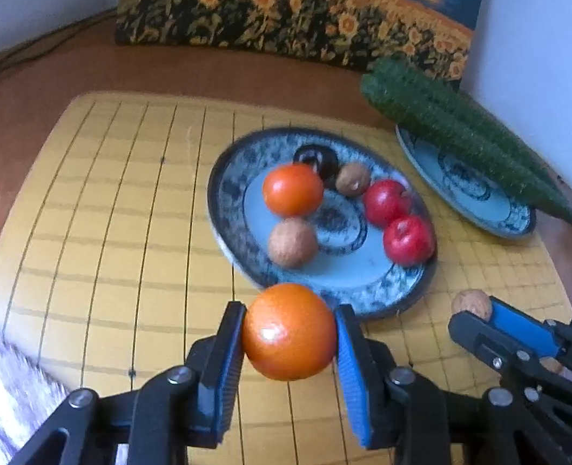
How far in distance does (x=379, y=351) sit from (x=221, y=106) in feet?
0.75

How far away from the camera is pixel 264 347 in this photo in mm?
102

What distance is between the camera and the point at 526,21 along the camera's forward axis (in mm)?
352

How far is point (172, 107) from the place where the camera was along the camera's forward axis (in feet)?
0.79

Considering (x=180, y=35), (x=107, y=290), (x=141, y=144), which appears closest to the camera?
(x=107, y=290)

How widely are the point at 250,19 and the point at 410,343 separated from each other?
35.8 centimetres

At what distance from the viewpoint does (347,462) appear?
0.12 meters

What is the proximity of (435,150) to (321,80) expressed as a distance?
147 mm

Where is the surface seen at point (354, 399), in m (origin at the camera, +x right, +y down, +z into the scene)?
(0.019, 0.046, 0.081)

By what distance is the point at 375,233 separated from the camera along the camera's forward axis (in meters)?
0.21

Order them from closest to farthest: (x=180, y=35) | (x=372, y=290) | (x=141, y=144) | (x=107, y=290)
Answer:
(x=107, y=290)
(x=372, y=290)
(x=141, y=144)
(x=180, y=35)

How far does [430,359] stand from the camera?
0.17 meters

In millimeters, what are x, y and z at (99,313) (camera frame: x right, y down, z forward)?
(-89, 39, 136)

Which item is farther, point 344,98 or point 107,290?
point 344,98

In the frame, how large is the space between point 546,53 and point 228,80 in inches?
20.15

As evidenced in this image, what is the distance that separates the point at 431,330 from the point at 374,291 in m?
0.05

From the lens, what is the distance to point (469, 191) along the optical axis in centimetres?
27.7

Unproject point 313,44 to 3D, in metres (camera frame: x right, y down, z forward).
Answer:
(0.034, -0.229, 0.356)

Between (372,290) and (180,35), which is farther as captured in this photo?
(180,35)

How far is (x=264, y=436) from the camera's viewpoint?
0.12m

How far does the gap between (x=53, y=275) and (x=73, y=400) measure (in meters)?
0.10

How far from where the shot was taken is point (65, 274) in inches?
5.56

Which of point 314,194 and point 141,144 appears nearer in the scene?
point 314,194
